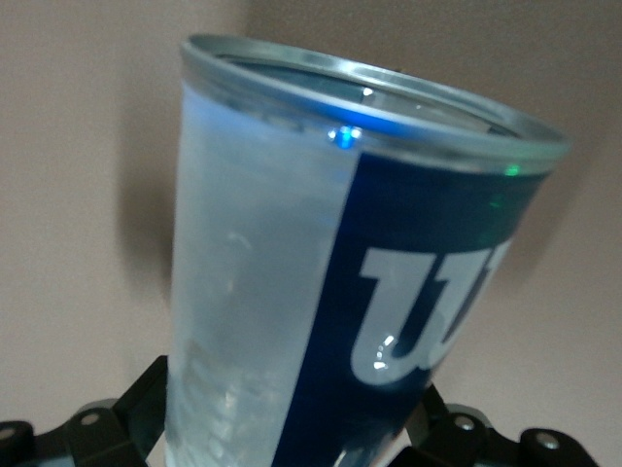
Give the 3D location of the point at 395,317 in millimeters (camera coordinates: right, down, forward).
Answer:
(22, 22, 102)

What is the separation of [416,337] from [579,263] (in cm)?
7.8

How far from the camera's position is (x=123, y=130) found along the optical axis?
12.5 cm

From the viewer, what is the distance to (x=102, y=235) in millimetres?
145

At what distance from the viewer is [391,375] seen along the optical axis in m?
0.109

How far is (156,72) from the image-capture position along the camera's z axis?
116mm

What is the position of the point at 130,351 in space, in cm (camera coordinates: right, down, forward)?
(-8.6, 5.3, 17.5)

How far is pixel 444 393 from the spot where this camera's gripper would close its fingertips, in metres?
0.075

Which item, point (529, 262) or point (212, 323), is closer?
point (212, 323)

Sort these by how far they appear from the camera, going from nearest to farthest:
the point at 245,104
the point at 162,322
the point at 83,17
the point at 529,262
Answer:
the point at 245,104
the point at 83,17
the point at 529,262
the point at 162,322

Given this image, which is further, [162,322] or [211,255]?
[162,322]

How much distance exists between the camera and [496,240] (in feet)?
0.398

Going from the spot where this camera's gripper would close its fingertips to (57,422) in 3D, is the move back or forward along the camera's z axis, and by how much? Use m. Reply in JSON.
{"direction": "forward", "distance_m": 0.042}

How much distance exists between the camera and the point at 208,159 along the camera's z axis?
0.294 feet

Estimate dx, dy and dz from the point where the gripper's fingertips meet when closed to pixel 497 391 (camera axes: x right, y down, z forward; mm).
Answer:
(96, 10, 11)

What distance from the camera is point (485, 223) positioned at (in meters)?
0.114

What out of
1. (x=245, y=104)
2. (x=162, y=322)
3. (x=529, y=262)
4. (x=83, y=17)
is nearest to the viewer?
(x=245, y=104)

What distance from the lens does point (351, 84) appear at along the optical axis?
116 mm

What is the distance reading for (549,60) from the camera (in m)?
0.108

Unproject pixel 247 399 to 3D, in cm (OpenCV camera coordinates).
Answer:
(-1.8, 4.3, 10.0)

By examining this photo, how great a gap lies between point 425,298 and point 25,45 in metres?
0.141

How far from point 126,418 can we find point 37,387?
120 mm

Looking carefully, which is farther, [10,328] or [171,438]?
[10,328]

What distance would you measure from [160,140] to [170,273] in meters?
0.055

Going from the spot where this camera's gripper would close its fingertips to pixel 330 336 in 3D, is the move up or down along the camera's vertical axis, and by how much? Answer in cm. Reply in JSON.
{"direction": "up", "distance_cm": 3.7}

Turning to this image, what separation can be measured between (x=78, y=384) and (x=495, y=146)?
0.215 metres

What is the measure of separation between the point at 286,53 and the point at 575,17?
3.19 inches
